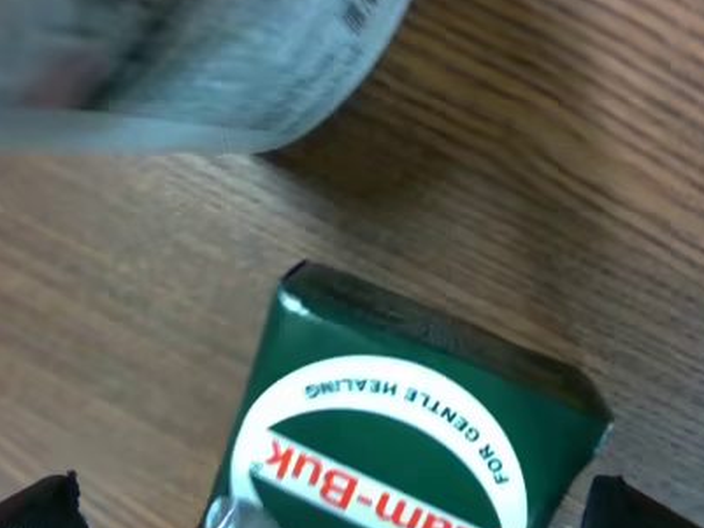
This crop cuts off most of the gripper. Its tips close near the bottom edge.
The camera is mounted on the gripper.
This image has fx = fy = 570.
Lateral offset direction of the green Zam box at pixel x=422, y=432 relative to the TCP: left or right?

right

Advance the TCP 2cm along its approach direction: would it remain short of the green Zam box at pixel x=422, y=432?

no

